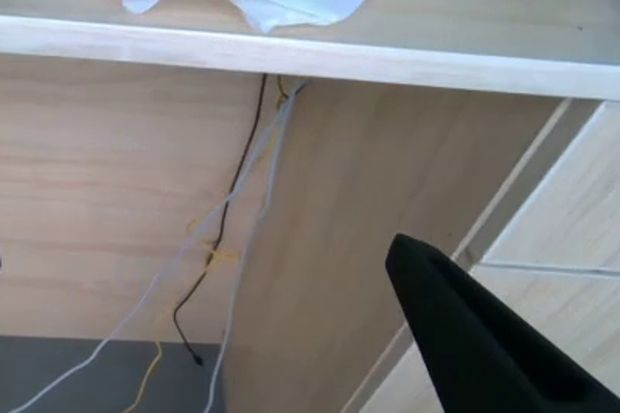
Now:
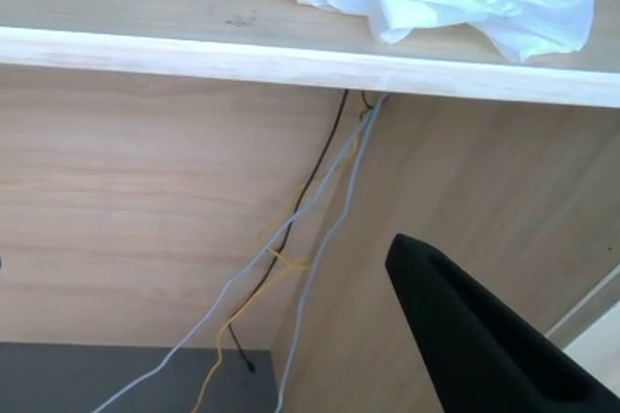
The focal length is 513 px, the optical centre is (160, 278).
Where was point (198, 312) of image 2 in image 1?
[142, 305]
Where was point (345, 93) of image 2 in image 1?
[263, 82]
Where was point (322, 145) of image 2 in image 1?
[247, 135]
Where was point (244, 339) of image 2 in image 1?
[189, 332]
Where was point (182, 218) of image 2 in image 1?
[115, 209]
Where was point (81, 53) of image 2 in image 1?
out of view
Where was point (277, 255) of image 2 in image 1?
[209, 247]
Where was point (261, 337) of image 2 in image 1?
[206, 331]
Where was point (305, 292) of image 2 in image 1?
[243, 285]
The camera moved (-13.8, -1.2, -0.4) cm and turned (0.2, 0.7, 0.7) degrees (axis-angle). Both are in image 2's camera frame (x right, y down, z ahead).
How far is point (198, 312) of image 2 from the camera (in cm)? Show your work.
Same point in image 1: (142, 305)
Lens distortion: small
With the camera's turn undone = (142, 305) rotated by (-0.2, -0.7, -0.7) degrees = (136, 307)
Parallax in x = 136 − 198 = -62 px
Pixels from centre = 136 − 160 = -24 px
Depth = (focal length × move right − pixels from centre × move ahead) / parallax = (513 × (-13.8) − (-24) × (-0.4)) / (-62) = (-7079.4 − 9.6) / (-62) = -7089 / (-62) = 114.3 cm
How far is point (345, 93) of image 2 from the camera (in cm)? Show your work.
Same point in image 1: (263, 82)
Lens distortion: small
With the camera's turn undone = (263, 82) rotated by (-0.2, -0.7, -0.7) degrees = (254, 83)
Parallax in x = 254 − 345 = -91 px
Pixels from centre = 254 − 160 = 94 px
Depth = (focal length × move right − pixels from centre × move ahead) / parallax = (513 × (-13.8) − 94 × (-0.4)) / (-91) = (-7079.4 − (-37.6)) / (-91) = -7041.8 / (-91) = 77.4 cm
